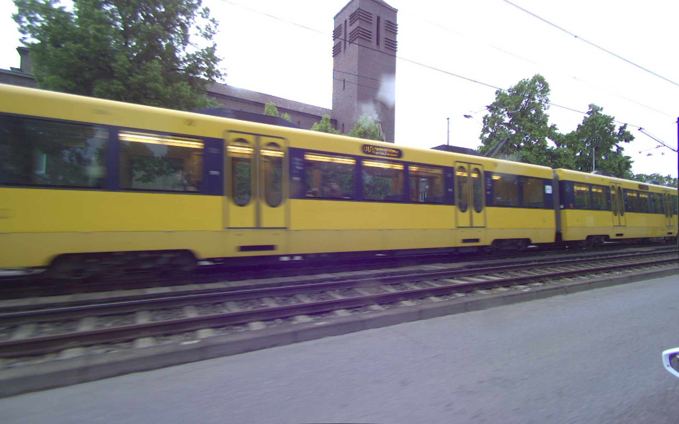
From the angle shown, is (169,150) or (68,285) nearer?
(169,150)

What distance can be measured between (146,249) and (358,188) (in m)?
5.30

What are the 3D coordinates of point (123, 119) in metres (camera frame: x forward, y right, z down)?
(6.66, -4.18, -1.75)

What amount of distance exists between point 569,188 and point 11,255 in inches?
716

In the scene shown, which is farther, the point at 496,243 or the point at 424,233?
the point at 496,243

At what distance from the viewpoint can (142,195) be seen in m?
6.76

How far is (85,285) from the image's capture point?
770 centimetres

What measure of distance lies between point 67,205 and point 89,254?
2.99 feet

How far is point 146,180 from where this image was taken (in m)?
6.87

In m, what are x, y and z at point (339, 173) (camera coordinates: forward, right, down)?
(12.03, -0.08, -1.37)

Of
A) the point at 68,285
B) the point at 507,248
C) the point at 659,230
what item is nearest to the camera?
the point at 68,285

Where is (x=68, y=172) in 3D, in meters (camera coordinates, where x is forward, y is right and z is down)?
(6.23, -4.90, -0.72)

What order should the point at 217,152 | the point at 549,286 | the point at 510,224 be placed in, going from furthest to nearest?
the point at 510,224 > the point at 217,152 > the point at 549,286

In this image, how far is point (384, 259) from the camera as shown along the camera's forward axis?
12.3m

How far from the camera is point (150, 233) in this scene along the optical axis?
6.81 metres

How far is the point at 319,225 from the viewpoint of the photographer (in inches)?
343

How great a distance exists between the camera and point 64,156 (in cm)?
616

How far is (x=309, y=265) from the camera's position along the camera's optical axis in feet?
35.5

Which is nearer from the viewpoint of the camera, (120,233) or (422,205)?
(120,233)

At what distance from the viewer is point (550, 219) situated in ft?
46.5

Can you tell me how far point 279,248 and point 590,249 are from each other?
51.1 ft

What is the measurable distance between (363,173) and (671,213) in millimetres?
22238

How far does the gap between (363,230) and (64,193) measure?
6.43 m
